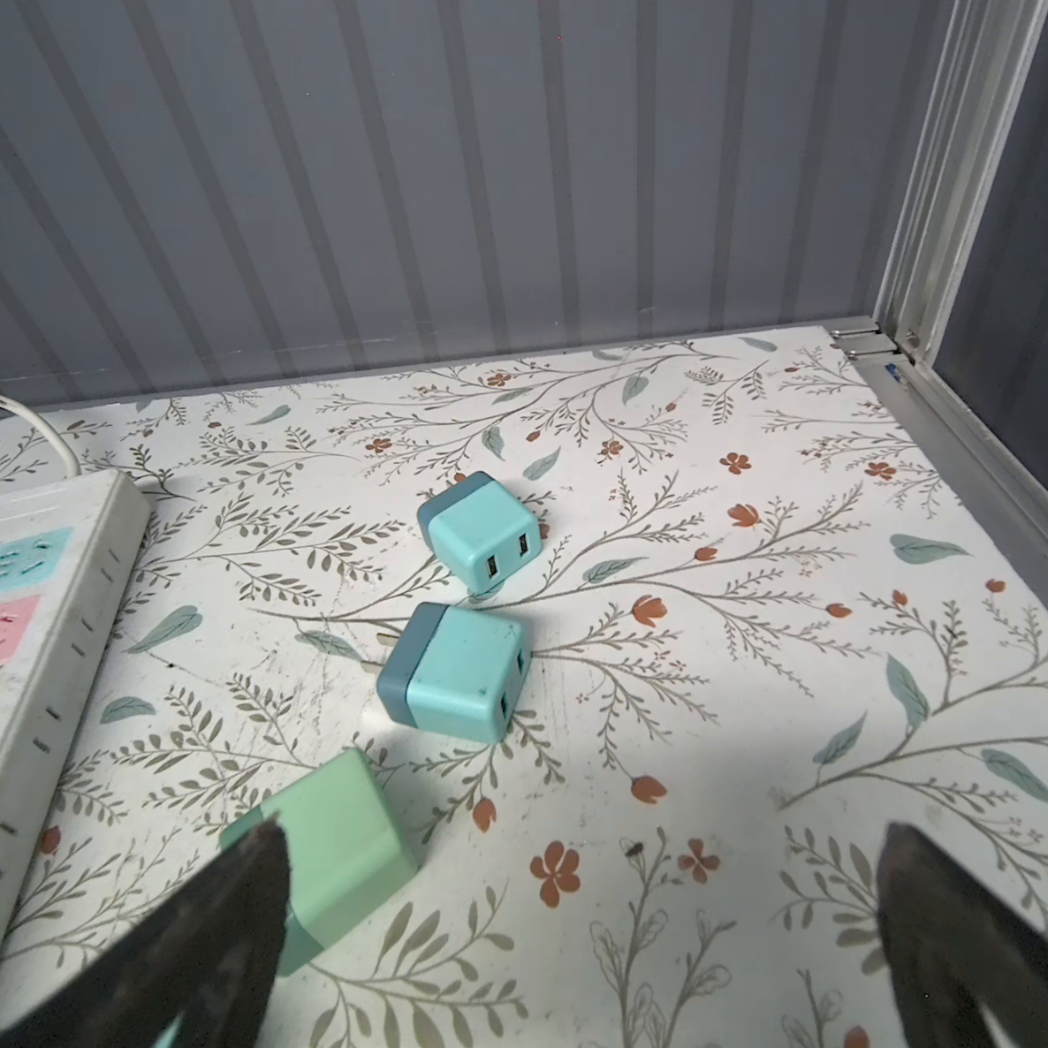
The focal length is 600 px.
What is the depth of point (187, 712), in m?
0.24
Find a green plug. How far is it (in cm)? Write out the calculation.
Pixel: (353, 863)
Opposite edges: (276, 792), (357, 924)
Apparent span = √((357 − 276)² + (924 − 792)²) = 155 px
Real span ≈ 4.5 cm
Distance from the camera = focal length × real span / apparent span = 600 × 4.5 / 155 = 17.4 cm
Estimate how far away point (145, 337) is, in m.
0.45
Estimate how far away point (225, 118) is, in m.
0.36
